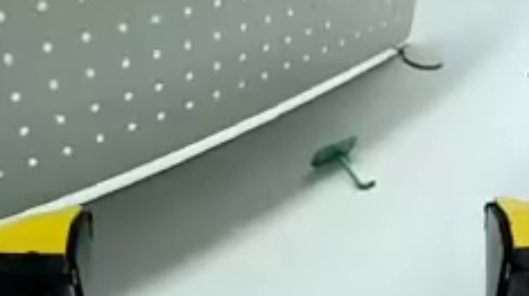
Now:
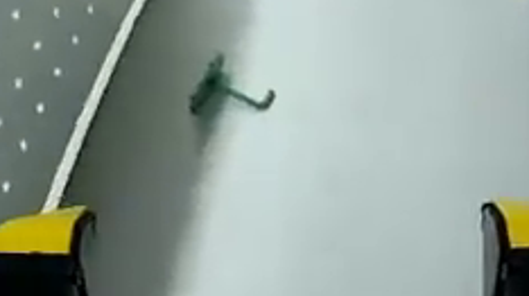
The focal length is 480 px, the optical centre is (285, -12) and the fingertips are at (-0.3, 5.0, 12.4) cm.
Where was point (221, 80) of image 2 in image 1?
[344, 157]
